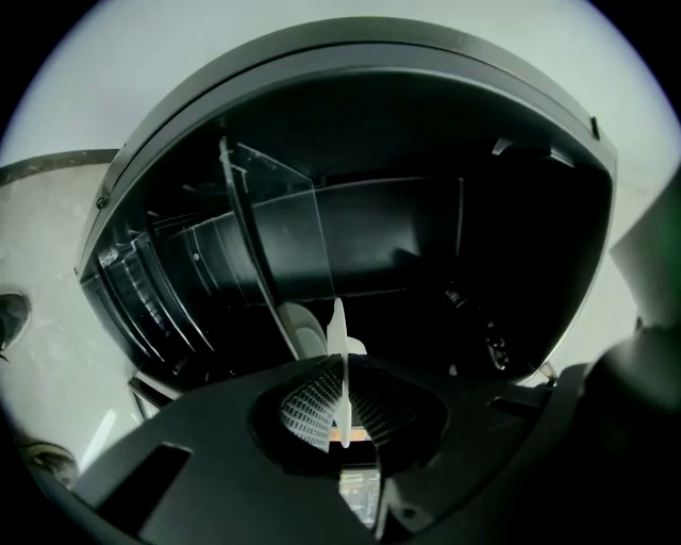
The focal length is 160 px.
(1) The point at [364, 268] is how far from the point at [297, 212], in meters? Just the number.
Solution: 0.216
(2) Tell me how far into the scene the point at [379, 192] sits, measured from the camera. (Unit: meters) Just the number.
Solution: 0.326
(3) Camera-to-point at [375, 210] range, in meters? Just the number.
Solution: 0.346
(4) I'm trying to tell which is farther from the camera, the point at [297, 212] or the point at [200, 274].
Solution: point at [200, 274]
